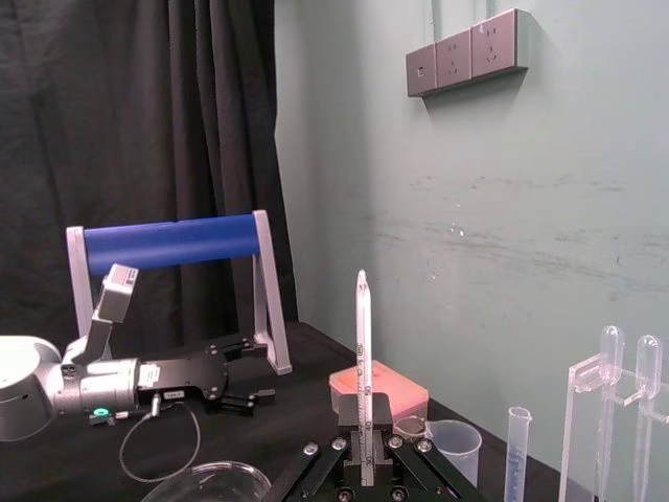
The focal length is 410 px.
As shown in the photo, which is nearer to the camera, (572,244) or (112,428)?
(112,428)

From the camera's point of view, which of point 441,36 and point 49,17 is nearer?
point 441,36

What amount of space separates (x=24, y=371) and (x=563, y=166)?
0.76 meters

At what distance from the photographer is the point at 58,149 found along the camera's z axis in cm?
115.6

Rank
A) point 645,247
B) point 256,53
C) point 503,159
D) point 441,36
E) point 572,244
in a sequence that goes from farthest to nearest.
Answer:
1. point 256,53
2. point 441,36
3. point 503,159
4. point 572,244
5. point 645,247

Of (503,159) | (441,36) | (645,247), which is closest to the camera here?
(645,247)

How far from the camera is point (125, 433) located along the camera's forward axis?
564 mm

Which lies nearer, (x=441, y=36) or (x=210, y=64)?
(x=441, y=36)

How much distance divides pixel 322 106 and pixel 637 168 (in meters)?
0.89

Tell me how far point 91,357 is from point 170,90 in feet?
3.15

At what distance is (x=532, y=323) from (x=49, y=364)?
728 millimetres

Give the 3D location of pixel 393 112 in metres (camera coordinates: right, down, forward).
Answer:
(0.130, -0.344, 0.973)

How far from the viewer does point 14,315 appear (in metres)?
1.20

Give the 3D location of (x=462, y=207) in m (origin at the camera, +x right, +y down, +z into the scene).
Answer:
(0.253, -0.102, 0.841)

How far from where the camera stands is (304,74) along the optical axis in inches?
51.14

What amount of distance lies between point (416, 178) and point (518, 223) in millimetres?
282

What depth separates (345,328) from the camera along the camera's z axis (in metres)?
1.34

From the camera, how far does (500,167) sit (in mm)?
748

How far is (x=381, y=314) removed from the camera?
3.792 feet

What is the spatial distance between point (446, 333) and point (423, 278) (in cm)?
13.6

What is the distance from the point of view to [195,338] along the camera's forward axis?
3.862 ft

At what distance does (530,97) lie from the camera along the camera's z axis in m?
0.68

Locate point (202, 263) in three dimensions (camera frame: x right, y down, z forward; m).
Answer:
(-0.386, 0.015, 1.165)
